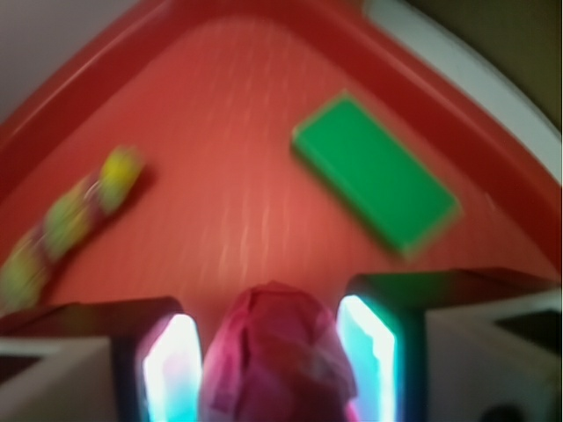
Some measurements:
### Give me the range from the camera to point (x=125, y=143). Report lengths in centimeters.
14.4 centimeters

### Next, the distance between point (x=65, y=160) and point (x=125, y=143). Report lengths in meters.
0.033 meters

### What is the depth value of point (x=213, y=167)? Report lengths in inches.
5.4 inches

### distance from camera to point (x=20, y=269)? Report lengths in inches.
5.1 inches

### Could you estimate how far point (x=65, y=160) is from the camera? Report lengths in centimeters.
14.4 centimeters

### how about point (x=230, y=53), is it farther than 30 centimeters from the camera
no

